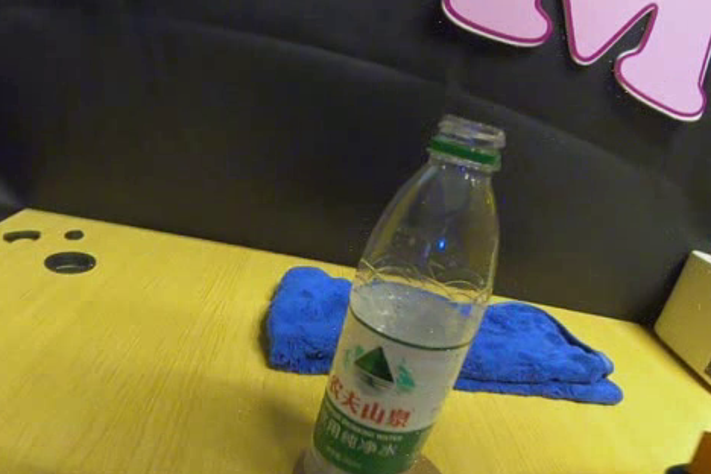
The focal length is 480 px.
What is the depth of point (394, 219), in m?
0.203
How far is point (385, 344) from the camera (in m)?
0.212
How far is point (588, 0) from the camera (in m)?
0.351
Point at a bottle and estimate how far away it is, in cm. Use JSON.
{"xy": [421, 290], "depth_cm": 19.9}
